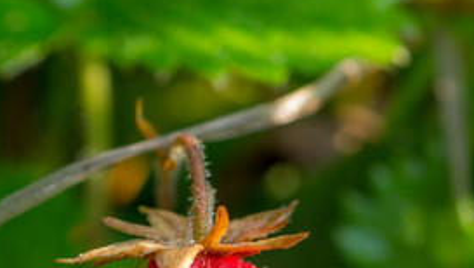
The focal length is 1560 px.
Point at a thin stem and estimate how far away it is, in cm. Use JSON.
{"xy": [455, 122], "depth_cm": 12.3}
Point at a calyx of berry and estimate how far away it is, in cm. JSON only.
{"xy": [193, 230], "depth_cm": 8.6}
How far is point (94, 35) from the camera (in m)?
0.124
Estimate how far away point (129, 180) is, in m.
0.155
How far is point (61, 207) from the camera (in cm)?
12.6
